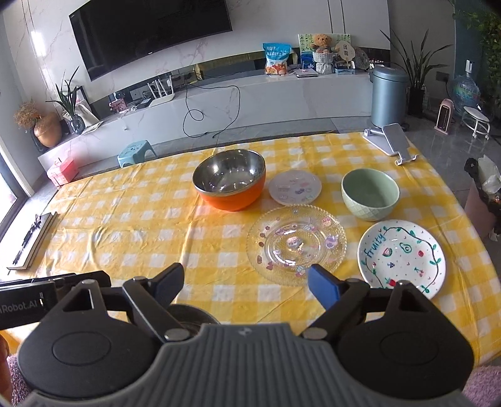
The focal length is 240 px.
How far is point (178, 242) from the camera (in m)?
0.395
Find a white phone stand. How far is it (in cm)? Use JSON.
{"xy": [391, 139], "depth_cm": 43.2}
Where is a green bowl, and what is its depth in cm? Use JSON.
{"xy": [370, 194], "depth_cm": 36.2}
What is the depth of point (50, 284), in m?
0.088
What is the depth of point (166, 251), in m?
0.386
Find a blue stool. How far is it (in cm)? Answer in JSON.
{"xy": [136, 152], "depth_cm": 133.4}
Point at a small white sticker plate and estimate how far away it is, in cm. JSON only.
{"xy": [295, 187], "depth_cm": 43.4}
